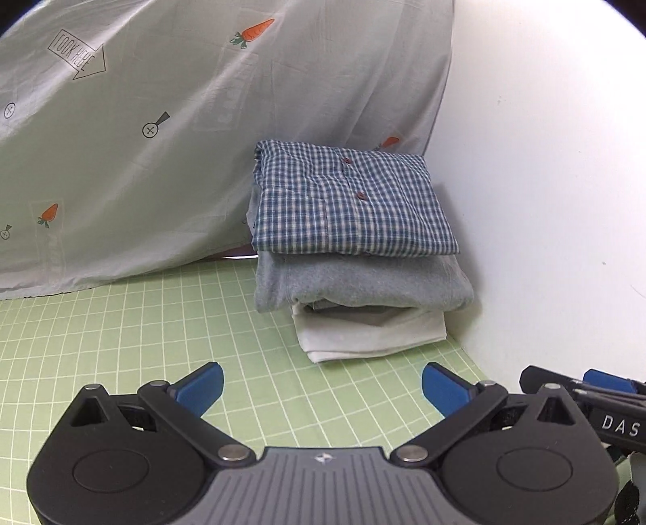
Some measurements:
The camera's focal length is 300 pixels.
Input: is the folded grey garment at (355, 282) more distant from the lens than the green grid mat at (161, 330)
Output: No.
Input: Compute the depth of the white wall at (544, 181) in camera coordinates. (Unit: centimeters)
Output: Looks like 33.9 cm.
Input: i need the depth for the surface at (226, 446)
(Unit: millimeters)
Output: Roughly 63 mm from the viewpoint.
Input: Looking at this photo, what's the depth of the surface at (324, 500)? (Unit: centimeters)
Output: 4.8 cm or so.
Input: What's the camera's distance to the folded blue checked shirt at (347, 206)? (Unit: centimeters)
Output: The camera is 36.5 cm from the folded blue checked shirt at (347, 206).
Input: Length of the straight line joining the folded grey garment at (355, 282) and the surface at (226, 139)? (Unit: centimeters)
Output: Estimated: 29.4 cm.
